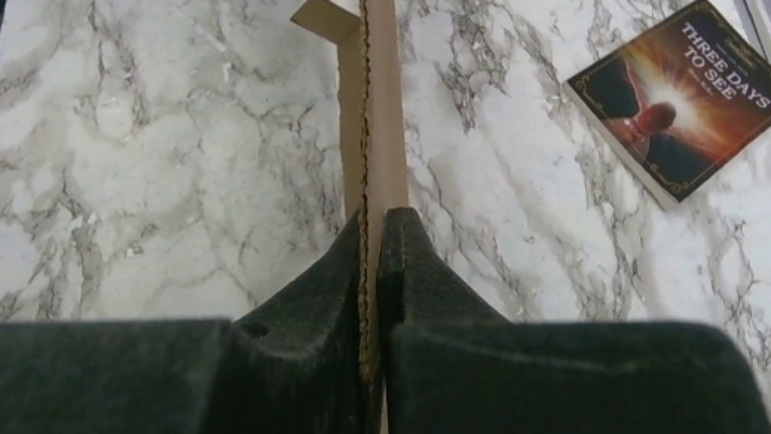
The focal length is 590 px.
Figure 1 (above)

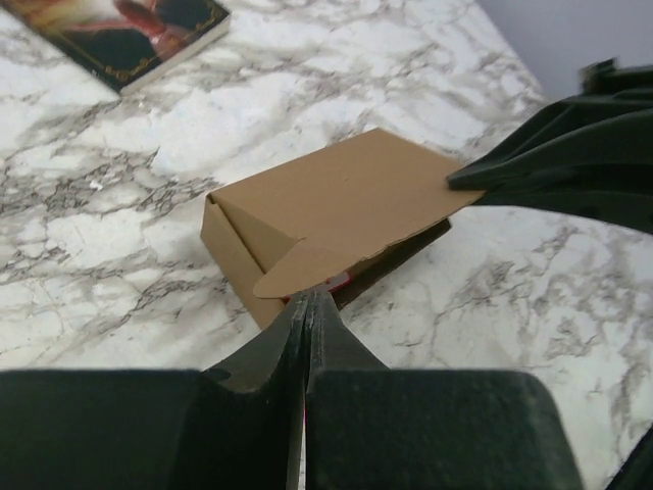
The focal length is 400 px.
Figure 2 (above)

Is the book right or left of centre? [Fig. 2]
left
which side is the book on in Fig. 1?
right
